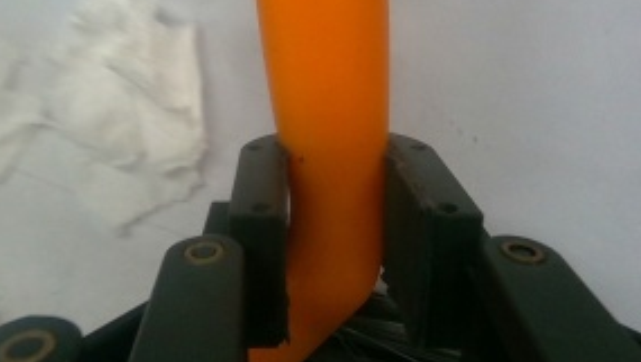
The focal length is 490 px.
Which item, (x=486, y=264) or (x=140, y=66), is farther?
(x=140, y=66)

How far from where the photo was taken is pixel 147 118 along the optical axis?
151 millimetres

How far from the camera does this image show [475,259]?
0.250ft

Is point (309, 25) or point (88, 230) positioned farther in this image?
point (88, 230)

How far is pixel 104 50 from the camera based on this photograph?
0.530ft

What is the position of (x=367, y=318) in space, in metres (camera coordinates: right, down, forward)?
(0.011, 0.033, 0.123)

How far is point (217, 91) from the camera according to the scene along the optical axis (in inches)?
6.17

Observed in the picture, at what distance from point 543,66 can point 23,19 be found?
0.179 meters

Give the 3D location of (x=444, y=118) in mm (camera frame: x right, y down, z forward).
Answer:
(36, -18, 144)

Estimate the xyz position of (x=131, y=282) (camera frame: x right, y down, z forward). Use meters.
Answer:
(-0.062, 0.033, 0.160)

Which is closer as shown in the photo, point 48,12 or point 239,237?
point 239,237

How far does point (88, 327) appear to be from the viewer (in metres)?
0.162

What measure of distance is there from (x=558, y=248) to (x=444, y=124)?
45mm

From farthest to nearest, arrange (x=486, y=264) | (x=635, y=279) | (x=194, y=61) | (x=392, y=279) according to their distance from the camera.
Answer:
(x=194, y=61), (x=635, y=279), (x=392, y=279), (x=486, y=264)

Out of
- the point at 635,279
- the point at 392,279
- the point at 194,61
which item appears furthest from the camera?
the point at 194,61

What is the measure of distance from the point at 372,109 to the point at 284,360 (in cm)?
6.0

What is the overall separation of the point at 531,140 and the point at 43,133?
16.0 centimetres

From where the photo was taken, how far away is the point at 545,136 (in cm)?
13.8

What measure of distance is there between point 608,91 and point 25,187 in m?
0.189

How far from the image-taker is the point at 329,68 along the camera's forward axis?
3.32 inches

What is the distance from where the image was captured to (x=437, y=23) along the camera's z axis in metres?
0.144

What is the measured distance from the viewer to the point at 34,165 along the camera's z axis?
0.168m

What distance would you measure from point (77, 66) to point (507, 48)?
141 mm
